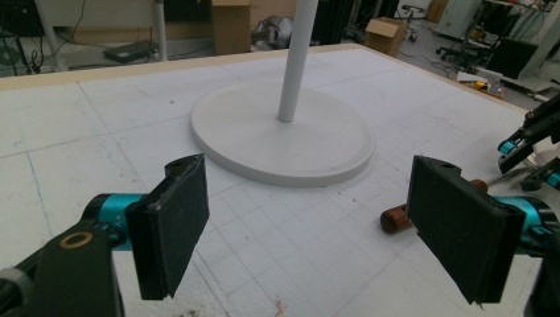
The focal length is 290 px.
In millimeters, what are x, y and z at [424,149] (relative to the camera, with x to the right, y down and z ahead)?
(176, -11, 349)

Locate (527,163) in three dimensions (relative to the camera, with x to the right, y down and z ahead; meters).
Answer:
(0.299, 0.006, 0.344)

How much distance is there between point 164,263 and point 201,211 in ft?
0.09

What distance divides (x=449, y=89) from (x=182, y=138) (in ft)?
1.68

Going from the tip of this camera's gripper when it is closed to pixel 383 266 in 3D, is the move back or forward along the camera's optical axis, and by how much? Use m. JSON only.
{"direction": "forward", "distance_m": 0.093}

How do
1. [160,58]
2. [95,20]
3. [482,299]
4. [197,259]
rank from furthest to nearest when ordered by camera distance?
[160,58] > [95,20] > [197,259] > [482,299]

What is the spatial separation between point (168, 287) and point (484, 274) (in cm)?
7.7

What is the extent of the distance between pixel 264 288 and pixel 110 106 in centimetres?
27.5

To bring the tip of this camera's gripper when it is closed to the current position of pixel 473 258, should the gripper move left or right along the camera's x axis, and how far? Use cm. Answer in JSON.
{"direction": "right", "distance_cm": 4.0}

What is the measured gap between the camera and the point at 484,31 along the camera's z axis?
11.449 ft

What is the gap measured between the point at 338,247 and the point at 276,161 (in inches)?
3.77

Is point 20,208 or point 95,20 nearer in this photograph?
point 20,208

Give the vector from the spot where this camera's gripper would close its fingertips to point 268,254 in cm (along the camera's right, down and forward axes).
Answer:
(-1.8, 6.0, 8.7)

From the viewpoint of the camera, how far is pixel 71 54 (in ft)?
6.66

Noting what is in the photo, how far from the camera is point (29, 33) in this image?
193.6 centimetres

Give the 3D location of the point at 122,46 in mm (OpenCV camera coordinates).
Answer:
(-1200, -848, 2161)

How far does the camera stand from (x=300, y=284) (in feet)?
0.61

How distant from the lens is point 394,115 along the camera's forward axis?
414 mm

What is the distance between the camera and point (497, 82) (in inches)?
104.45

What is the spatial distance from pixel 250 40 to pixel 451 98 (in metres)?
2.06

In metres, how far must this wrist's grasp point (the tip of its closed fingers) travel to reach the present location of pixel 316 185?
0.15

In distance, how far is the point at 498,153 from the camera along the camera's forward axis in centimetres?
36.9

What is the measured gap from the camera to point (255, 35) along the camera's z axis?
8.406ft

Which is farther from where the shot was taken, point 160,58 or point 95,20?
point 160,58

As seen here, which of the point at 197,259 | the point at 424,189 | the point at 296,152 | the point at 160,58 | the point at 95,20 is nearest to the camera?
the point at 424,189

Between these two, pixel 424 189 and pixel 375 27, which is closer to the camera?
pixel 424 189

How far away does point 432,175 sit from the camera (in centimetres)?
9.0
